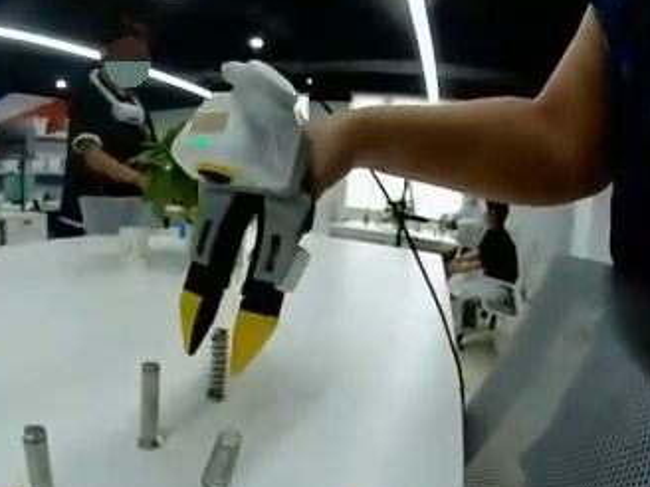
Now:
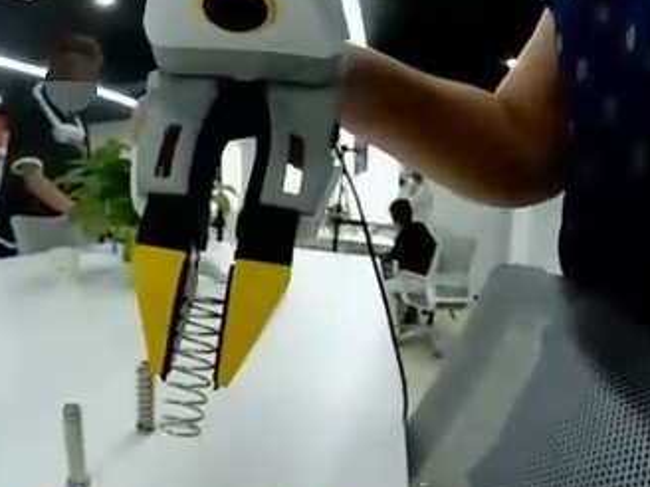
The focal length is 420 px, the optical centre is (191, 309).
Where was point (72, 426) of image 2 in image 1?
[149, 385]
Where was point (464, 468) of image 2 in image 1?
[517, 451]
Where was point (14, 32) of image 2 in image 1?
[79, 18]
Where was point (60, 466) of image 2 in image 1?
[135, 423]
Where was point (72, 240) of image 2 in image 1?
[141, 221]
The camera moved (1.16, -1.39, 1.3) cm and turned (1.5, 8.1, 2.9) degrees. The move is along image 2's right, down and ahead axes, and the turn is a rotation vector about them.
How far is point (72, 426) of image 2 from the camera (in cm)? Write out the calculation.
In image 1: (149, 385)
Lens distortion: too large to triangulate
Depth ~ 23.3 cm
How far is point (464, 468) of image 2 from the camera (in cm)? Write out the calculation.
In image 1: (517, 451)
Lens distortion: too large to triangulate
Depth ~ 22.3 cm
